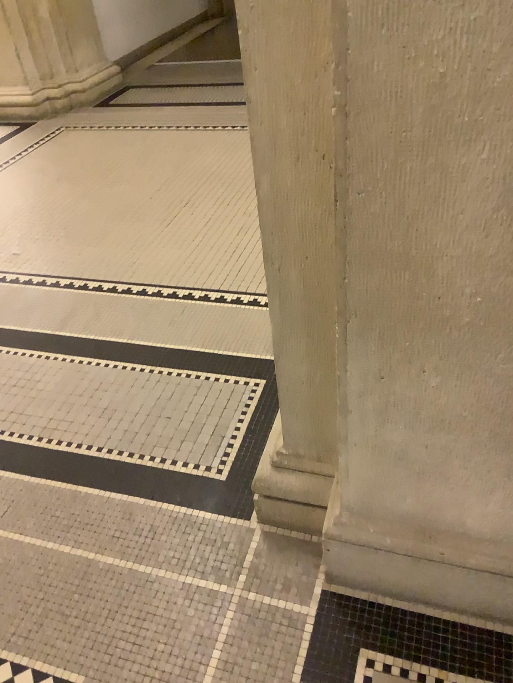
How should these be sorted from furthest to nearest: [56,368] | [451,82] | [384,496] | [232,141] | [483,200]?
[232,141]
[56,368]
[384,496]
[483,200]
[451,82]

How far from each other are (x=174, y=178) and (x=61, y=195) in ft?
2.51

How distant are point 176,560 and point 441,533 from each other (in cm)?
74

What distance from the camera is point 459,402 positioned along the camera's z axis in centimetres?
104

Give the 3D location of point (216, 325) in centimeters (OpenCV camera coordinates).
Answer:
(-17, -4, 244)

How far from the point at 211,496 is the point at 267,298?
761 millimetres

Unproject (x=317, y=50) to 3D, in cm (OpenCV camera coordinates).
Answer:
(10, -45, 91)

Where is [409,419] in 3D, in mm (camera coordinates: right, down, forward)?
(297, 164, 1100)

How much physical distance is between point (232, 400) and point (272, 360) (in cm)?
66

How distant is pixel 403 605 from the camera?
4.67 feet

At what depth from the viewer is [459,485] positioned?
3.84 ft

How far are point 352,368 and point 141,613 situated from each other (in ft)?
3.00

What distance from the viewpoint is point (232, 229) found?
123 inches

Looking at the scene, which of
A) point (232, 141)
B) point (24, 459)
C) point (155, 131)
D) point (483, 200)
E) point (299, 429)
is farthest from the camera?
point (155, 131)

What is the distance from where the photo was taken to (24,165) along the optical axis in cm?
444

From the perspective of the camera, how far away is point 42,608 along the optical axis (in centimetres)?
152

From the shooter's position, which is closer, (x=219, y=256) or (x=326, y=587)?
(x=326, y=587)

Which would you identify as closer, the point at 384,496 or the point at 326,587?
the point at 384,496

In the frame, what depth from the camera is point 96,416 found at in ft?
6.82

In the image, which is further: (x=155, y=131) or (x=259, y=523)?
(x=155, y=131)

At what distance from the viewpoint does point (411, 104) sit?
746 mm

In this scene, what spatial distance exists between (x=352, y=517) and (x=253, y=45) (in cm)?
102

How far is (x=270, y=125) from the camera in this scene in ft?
3.27
